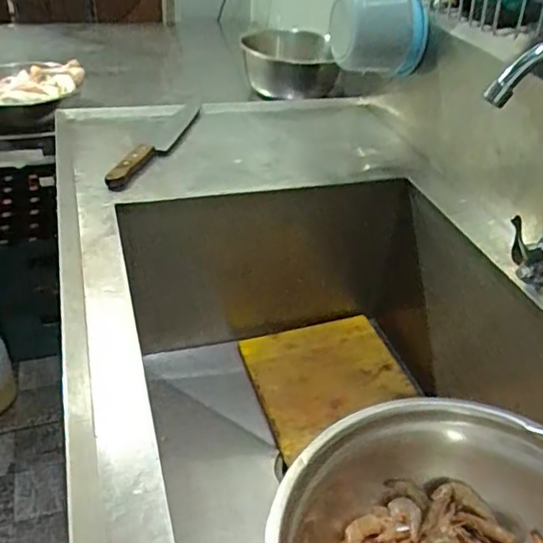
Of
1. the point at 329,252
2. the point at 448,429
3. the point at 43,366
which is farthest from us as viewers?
the point at 43,366

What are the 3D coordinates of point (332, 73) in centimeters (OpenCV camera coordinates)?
(14.5, -47.3, 138.2)

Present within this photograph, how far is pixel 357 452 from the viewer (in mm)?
401

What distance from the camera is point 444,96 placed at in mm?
923

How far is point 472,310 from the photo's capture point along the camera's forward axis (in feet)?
2.863

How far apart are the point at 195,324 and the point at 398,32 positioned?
61.4 centimetres

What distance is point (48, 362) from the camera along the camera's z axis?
5.886 feet

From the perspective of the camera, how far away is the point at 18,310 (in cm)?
162.7

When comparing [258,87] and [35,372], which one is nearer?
[258,87]

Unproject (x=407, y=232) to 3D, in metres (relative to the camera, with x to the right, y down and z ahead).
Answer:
(0.239, -0.069, 1.015)

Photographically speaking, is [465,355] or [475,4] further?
[465,355]

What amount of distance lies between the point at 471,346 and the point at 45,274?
115.9 cm

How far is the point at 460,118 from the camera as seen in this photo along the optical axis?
88.6cm

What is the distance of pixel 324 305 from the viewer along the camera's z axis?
1.067m

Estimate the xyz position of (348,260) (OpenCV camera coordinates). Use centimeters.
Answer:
(13.7, -2.0, 102.6)

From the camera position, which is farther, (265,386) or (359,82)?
(359,82)

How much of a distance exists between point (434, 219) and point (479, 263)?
0.338 feet

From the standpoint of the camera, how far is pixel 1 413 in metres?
1.587

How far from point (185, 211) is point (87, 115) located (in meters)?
0.360

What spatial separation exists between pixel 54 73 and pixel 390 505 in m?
1.155

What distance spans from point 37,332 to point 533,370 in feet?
4.501

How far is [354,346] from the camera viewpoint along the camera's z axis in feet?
3.355

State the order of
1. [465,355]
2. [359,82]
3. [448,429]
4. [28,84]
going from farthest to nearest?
1. [359,82]
2. [28,84]
3. [465,355]
4. [448,429]
